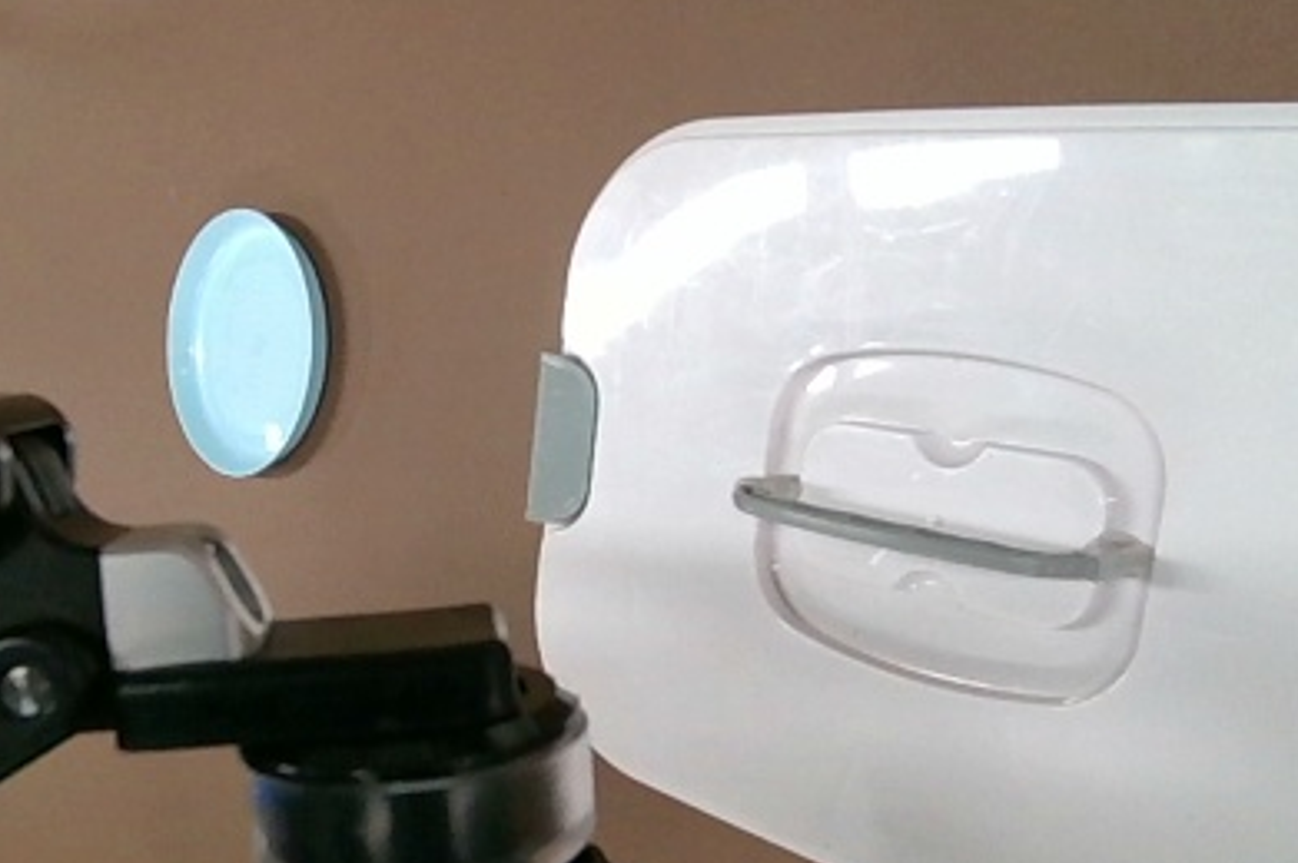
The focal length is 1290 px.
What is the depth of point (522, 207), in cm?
70.7
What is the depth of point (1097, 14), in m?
0.487
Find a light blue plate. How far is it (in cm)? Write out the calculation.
Location: (243, 313)
Opposite edges: (247, 210), (247, 476)
Span in pixels = 476 - 210 = 266 px
Actual span ≈ 17.8 cm
Distance = focal length × actual span / span in pixels = 1290 × 17.8 / 266 = 86.3 cm
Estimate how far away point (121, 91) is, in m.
1.017
